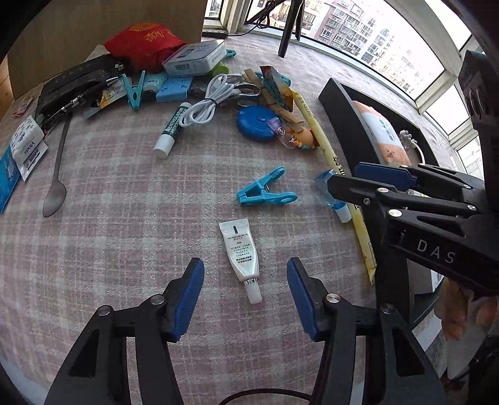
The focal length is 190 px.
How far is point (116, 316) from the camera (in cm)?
6.2
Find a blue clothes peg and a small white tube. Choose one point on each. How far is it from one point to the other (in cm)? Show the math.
Blue clothes peg: at (265, 193), depth ≈ 15.9 cm
Small white tube: at (242, 249), depth ≈ 14.6 cm
Gap in the image plane ≈ 4.8 cm
Depth gap = 15.9 − 14.6 = 1.3 cm
Distance = √(gap in the image plane² + depth gap²) = √(4.8² + 1.3²) = 5.0 cm
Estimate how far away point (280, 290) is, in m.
0.147
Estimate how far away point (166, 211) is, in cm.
14.8
